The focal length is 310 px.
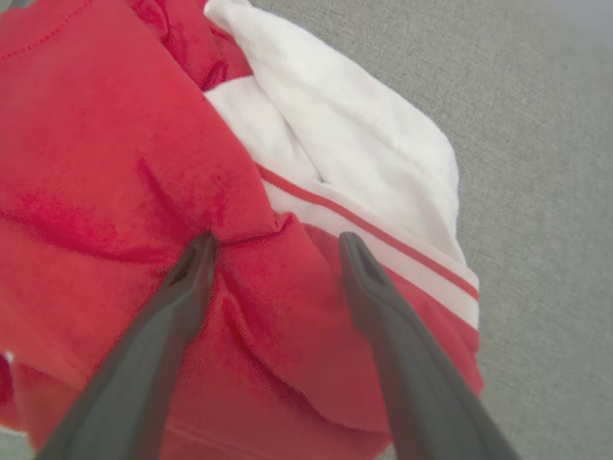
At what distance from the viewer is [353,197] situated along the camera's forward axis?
0.413 feet

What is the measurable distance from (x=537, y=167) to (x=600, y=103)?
71mm

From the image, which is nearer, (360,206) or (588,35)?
(360,206)

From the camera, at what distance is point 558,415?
5.84 inches

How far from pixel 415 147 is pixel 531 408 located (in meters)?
0.13

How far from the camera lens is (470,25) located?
0.555ft

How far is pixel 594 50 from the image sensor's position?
19.0 cm

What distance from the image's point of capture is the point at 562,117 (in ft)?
0.56

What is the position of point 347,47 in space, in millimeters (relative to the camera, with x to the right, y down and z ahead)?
(20, -90, 152)

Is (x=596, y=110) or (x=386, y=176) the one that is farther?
(x=596, y=110)

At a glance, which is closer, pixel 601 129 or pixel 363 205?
pixel 363 205

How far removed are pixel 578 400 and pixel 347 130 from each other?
16.9 cm

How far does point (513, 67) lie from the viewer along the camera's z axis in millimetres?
170

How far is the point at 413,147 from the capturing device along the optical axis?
0.13 m

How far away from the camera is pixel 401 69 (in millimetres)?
155

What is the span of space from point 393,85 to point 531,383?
15.5 centimetres

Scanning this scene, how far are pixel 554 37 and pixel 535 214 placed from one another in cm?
11.7

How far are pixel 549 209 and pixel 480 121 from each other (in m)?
0.06

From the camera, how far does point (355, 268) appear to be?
0.09 meters

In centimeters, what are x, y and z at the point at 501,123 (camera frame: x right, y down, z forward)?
(10.0, -5.5, 16.1)

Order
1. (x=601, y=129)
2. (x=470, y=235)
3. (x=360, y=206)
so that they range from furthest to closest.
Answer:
(x=601, y=129), (x=470, y=235), (x=360, y=206)

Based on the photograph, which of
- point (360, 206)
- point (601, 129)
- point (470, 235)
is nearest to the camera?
point (360, 206)

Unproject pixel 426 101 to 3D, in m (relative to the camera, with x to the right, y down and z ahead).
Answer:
(0.059, -0.064, 0.155)
